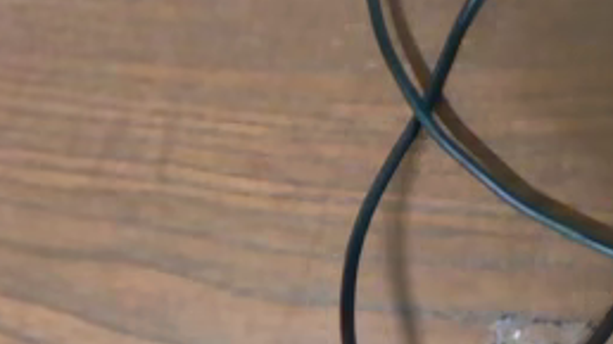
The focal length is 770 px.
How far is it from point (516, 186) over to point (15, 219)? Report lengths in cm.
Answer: Around 19.0 centimetres, point to point.
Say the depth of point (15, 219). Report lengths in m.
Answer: It's about 0.311 metres away.
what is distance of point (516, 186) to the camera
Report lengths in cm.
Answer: Estimated at 25.5 centimetres.
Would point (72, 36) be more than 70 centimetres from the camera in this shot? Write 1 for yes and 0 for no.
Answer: 0
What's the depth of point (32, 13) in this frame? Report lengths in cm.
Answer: Estimated at 32.8 centimetres.
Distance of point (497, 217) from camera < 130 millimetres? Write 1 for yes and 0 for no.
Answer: 0
